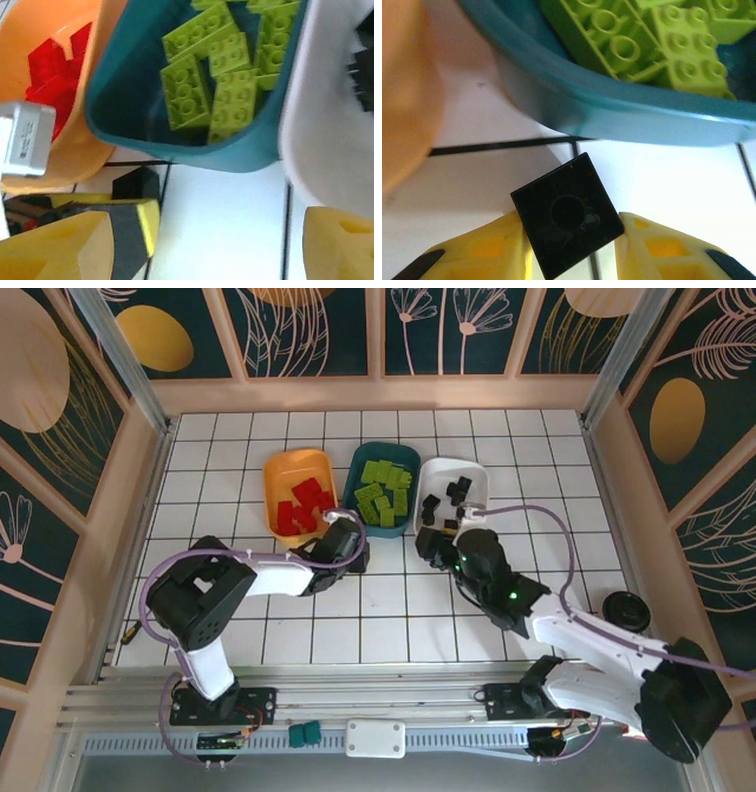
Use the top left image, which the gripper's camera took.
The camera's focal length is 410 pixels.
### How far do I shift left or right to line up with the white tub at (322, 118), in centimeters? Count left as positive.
-7.0

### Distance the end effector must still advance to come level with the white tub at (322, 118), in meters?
0.134

